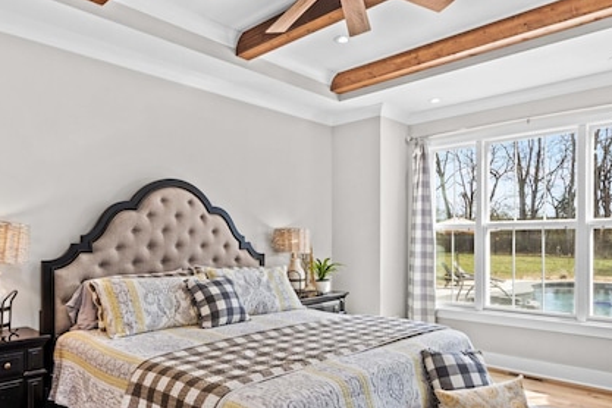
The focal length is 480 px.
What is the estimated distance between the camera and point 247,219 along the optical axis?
4.53m

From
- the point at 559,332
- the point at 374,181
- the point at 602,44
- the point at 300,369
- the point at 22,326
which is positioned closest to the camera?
the point at 300,369

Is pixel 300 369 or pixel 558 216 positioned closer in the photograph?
pixel 300 369

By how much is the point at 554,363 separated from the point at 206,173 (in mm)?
3621

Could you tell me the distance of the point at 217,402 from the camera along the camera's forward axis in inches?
68.7

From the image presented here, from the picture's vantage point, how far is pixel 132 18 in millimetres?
3298

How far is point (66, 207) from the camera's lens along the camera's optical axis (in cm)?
327

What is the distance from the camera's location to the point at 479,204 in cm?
508

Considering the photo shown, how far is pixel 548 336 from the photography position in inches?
175

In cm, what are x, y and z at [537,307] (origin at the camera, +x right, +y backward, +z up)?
(224, -462, -101)

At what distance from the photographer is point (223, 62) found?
3882 mm

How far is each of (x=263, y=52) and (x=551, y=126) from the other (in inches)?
109

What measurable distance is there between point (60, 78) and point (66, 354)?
187 centimetres

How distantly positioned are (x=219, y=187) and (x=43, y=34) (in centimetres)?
174

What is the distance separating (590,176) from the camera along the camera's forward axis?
174 inches

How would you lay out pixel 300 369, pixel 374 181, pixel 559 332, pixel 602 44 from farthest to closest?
pixel 374 181, pixel 559 332, pixel 602 44, pixel 300 369

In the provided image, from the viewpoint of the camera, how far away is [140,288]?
9.79ft

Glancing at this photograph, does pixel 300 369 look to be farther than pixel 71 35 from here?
No

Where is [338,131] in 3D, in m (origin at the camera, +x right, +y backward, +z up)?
(0.36, -5.50, 0.81)

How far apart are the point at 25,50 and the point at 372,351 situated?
2909mm

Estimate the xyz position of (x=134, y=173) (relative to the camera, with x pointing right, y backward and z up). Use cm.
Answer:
(-133, -368, 23)

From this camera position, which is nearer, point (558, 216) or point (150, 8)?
point (150, 8)

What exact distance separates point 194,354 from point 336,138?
144 inches
